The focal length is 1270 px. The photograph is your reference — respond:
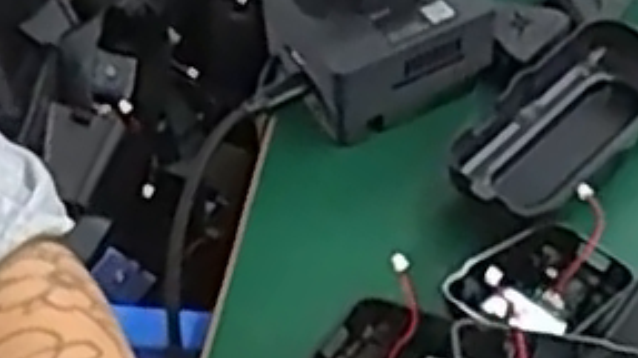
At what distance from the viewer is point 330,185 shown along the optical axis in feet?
1.76

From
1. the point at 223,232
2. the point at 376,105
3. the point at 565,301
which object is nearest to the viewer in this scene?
the point at 565,301

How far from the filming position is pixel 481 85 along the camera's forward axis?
0.55m

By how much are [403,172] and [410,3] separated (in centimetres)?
7.0

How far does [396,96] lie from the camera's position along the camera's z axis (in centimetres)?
52.8

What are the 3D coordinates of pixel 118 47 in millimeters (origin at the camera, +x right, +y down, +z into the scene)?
(-95, -62, 604)

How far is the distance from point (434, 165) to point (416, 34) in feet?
0.18

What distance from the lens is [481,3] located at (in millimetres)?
530

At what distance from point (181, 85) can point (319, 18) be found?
0.455 ft

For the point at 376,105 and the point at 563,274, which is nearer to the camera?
the point at 563,274

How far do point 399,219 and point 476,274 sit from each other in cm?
7.8

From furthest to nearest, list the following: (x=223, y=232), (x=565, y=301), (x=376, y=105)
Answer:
(x=223, y=232) → (x=376, y=105) → (x=565, y=301)

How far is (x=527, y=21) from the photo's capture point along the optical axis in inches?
21.99

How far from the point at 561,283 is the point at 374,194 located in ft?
0.31

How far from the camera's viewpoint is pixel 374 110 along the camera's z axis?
52.8cm

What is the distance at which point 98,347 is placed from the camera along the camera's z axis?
35.6 centimetres

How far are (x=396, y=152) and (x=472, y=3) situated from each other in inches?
2.72

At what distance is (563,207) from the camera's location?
1.584 ft

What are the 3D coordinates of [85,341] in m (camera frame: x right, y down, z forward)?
(-0.066, 0.046, 0.356)

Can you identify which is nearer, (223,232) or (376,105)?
(376,105)

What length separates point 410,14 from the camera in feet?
1.73

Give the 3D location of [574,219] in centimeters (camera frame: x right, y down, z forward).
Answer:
(9.6, 1.5, 48.3)
